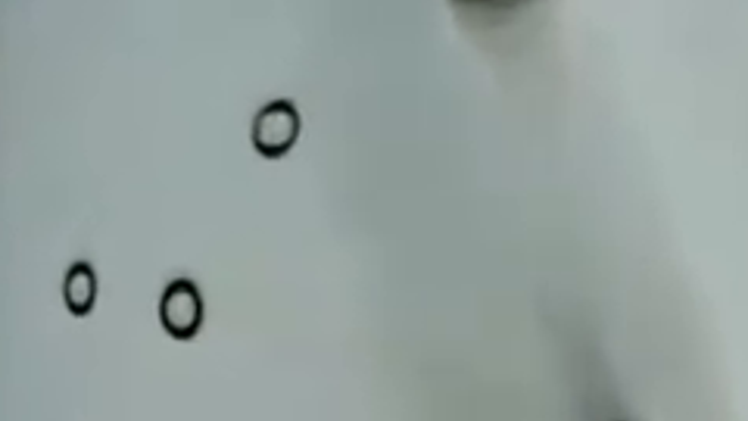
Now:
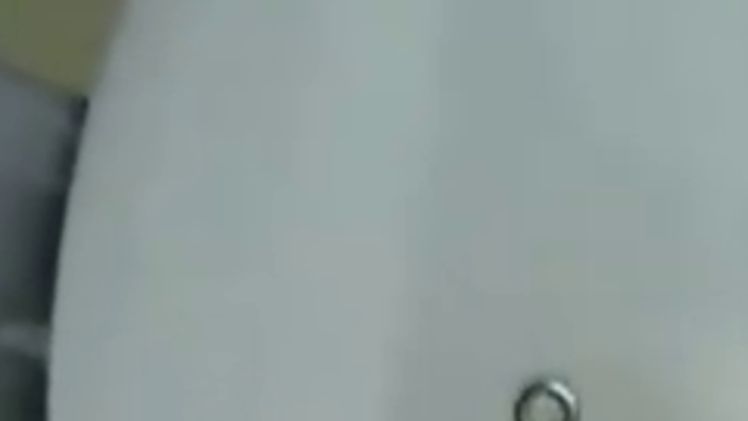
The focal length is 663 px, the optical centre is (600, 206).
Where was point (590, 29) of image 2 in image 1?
out of view
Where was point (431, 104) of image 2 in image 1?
out of view
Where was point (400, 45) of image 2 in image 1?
out of view
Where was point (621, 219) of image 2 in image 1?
out of view
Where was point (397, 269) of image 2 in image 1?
[157, 68]
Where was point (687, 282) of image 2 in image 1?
out of view
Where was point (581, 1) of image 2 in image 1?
out of view
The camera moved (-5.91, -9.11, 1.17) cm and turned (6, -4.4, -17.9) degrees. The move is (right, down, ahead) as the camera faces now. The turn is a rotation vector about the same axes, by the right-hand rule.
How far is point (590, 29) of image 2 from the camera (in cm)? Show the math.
In image 1: out of view, so can't triangulate
Depth ≈ 22.5 cm
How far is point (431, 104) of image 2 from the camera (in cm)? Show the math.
In image 1: out of view, so can't triangulate
Depth ≈ 21.6 cm
